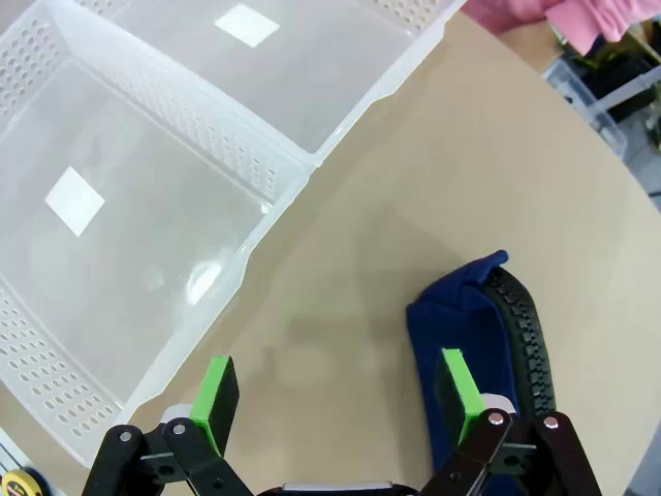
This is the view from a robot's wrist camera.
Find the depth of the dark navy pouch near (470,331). 21.4 centimeters
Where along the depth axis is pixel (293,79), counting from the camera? 28.2 centimeters
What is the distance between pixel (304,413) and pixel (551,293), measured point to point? 23.3 centimeters
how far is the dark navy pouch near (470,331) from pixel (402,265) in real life 7.9 centimeters
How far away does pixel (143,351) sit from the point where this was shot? 23.6 centimeters
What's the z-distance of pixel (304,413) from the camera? 25.0 centimeters
